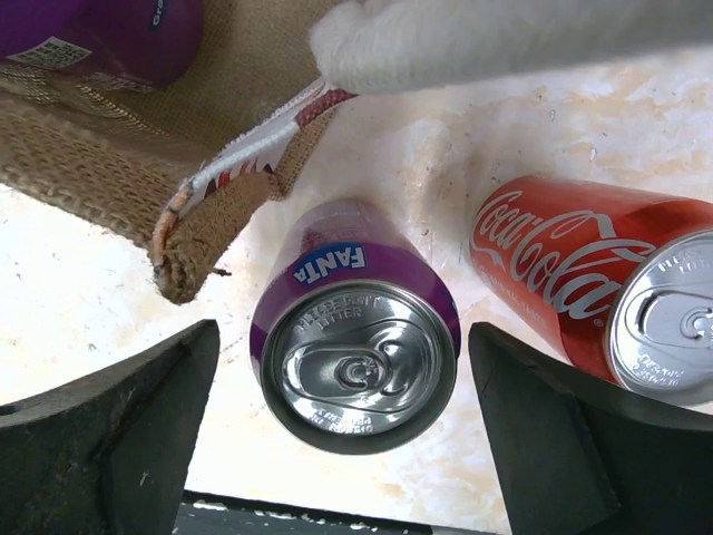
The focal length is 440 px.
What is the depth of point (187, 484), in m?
0.262
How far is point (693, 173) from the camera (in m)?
0.225
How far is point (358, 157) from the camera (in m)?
0.213
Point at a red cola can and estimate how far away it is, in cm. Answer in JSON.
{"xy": [603, 266], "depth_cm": 12.4}
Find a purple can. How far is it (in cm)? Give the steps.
Pixel: (354, 333)
Endpoints: (270, 407), (427, 265)
Apparent size = sqrt((427 - 270)^2 + (407 - 265)^2) = 212 px
True size: about 6.0 cm
Depth = focal length * true size / apparent size = 440 * 6.0 / 212 = 12.5 cm
